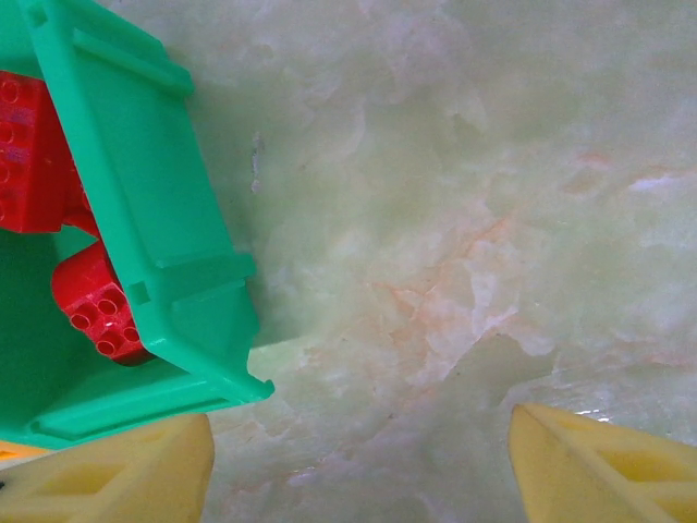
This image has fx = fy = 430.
Query: how do i move the hand so it points straight at the green bin at 143,163, left/right and up/down
Report lengths in cm. Answer in a sentence.
Result: Slide 7.6 cm to the left and 4.1 cm up.
Query: In the approach direction, what's the distance between the fingertips and the green bin at 143,163? Report lengths in cm. Tell me briefly.
Result: Still 8.1 cm.
